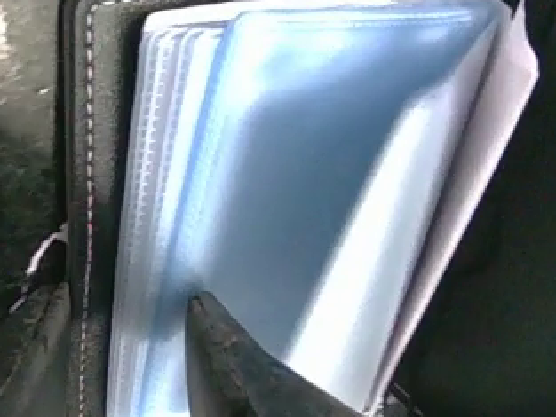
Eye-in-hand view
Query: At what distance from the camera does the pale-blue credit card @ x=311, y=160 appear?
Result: ~149mm
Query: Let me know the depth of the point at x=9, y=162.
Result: ~123mm
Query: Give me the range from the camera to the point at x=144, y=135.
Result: ~130mm
